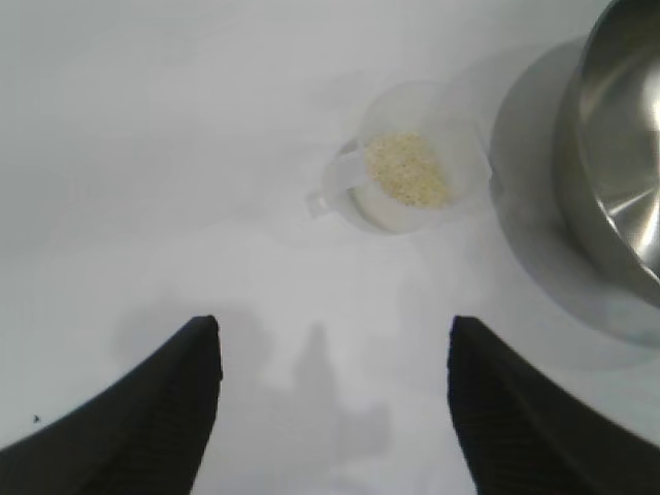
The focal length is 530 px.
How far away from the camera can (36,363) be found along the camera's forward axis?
292mm

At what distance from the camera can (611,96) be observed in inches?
13.93

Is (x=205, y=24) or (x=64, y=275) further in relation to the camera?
(x=205, y=24)

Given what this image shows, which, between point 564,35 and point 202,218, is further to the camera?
point 564,35

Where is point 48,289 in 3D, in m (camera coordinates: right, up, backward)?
(-0.162, -0.031, -0.302)

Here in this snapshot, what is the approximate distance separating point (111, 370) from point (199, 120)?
157 mm

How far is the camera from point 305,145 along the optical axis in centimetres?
33.9

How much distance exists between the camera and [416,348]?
31.7cm

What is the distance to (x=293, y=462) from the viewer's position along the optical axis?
29.5 cm

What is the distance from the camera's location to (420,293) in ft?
1.066

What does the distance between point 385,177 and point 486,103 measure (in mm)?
89

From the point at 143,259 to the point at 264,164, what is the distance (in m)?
0.092

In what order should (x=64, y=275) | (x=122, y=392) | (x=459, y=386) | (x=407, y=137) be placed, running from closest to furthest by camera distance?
(x=122, y=392) → (x=459, y=386) → (x=64, y=275) → (x=407, y=137)

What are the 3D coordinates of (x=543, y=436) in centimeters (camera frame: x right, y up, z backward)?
(2.9, -2.8, -7.5)

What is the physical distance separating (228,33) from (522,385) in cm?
32.0

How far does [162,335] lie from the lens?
0.303m

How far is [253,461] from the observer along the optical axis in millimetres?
293

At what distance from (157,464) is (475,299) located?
0.882 feet

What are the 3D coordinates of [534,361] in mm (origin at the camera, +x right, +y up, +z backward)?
(120, -77, -323)

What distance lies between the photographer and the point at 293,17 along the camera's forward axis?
1.174ft

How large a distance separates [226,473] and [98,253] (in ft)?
0.471

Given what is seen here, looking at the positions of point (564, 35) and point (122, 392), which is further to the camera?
point (564, 35)

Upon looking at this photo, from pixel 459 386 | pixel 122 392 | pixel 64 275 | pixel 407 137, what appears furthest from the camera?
pixel 407 137
